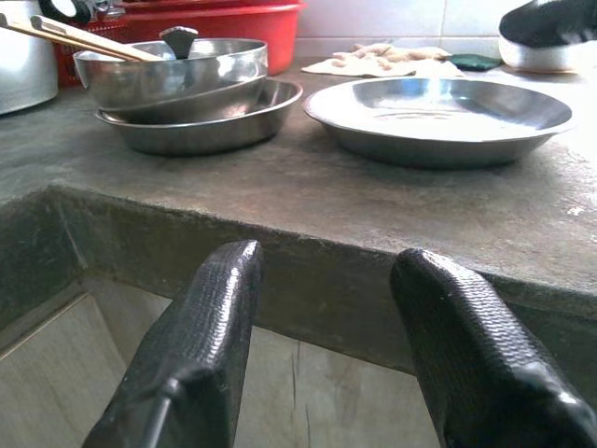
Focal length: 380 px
### Pixel x=281, y=243 — depth?
19.4 cm

### Pixel x=90, y=242 — depth?
27.1 cm

### Pixel x=377, y=191 — depth?
22.2 cm

### Pixel x=326, y=372 — depth?
27.1 cm

